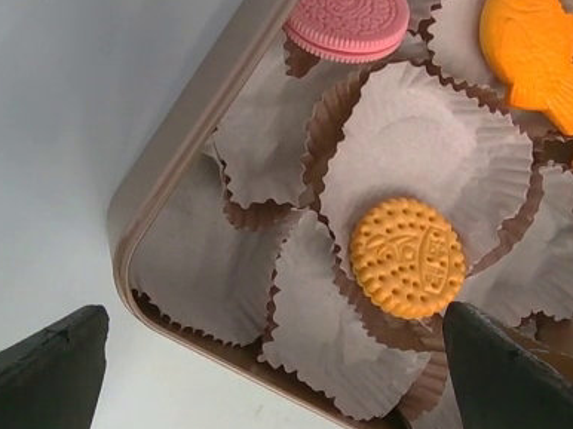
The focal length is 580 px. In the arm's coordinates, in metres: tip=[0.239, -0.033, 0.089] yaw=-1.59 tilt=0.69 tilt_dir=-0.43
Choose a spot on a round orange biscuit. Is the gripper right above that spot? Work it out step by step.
Round orange biscuit: at (405, 254)
Going straight down, the gripper lands at: (218, 251)
Offset right in the image: about 0.072 m
Offset up in the image: about -0.006 m
Image right, in the arm's axes = (cos(yaw), sin(yaw)) = (cos(-1.59), sin(-1.59)) = (-0.019, -1.000)
Image up, in the arm's axes = (-sin(yaw), cos(yaw)) = (1.000, -0.019)
Move = offset right * image right + offset up * image up = 0.072 * (-0.019, -1.000) + (-0.006) * (1.000, -0.019) = (-0.007, -0.072) m
New position = tip + move = (0.239, -0.033) + (-0.007, -0.072) = (0.232, -0.105) m
Distance to move = sqrt((-0.007)^2 + (-0.072)^2) = 0.072 m
Lined up (within 0.02 m)? 0.072 >= 0.02, so no
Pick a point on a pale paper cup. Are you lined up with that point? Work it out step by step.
Pale paper cup: at (316, 339)
Going straight down, the gripper lands at: (218, 251)
Offset right in the image: about 0.037 m
Offset up in the image: about -0.038 m
Image right, in the arm's axes = (cos(yaw), sin(yaw)) = (cos(-1.59), sin(-1.59)) = (-0.019, -1.000)
Image up, in the arm's axes = (-sin(yaw), cos(yaw)) = (1.000, -0.019)
Move = offset right * image right + offset up * image up = 0.037 * (-0.019, -1.000) + (-0.038) * (1.000, -0.019) = (-0.039, -0.036) m
New position = tip + move = (0.239, -0.033) + (-0.039, -0.036) = (0.200, -0.069) m
Distance to move = sqrt((-0.039)^2 + (-0.036)^2) = 0.053 m
Lined up (within 0.02 m)? 0.053 >= 0.02, so no
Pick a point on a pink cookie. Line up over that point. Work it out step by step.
Pink cookie: at (351, 17)
Going straight down, the gripper lands at: (218, 251)
Offset right in the image: about 0.042 m
Offset up in the image: about 0.079 m
Image right, in the arm's axes = (cos(yaw), sin(yaw)) = (cos(-1.59), sin(-1.59)) = (-0.019, -1.000)
Image up, in the arm's axes = (-sin(yaw), cos(yaw)) = (1.000, -0.019)
Move = offset right * image right + offset up * image up = 0.042 * (-0.019, -1.000) + 0.079 * (1.000, -0.019) = (0.078, -0.044) m
New position = tip + move = (0.239, -0.033) + (0.078, -0.044) = (0.317, -0.077) m
Distance to move = sqrt(0.078^2 + (-0.044)^2) = 0.090 m
Lined up before moving (within 0.02 m)? 0.090 >= 0.02, so no
